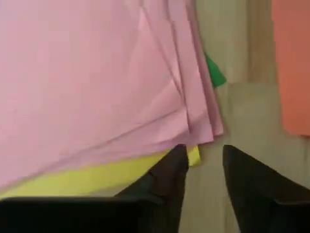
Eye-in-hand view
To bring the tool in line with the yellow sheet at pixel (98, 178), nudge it left.
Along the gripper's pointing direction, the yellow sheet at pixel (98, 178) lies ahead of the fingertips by 1.0in.
